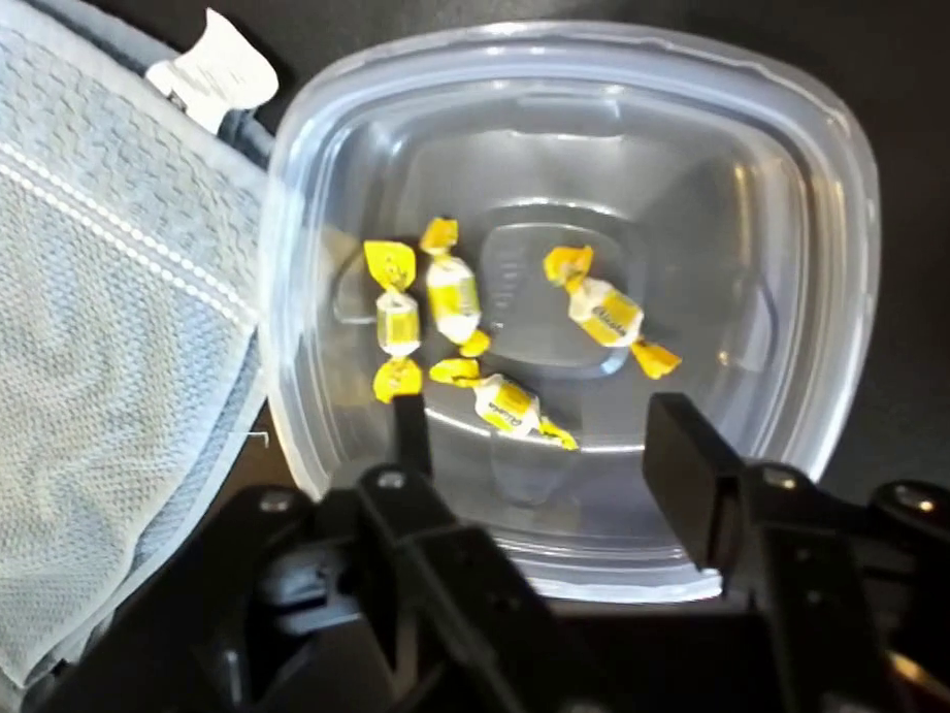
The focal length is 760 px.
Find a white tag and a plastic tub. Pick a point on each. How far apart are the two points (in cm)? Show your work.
White tag: pixel (220, 78), depth: about 26.0 cm
Plastic tub: pixel (628, 140), depth: about 23.6 cm
Offset across the image: about 13.6 cm
Depth offset = 26.0 - 23.6 = 2.4 cm
Total distance = sqrt(offset across the image^2 + depth offset^2) = sqrt(13.6^2 + 2.4^2) = 13.8 cm
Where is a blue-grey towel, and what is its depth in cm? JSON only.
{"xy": [23, 395], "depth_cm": 34.5}
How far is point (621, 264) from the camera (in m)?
0.26
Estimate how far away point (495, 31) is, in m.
0.19
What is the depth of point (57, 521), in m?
0.37
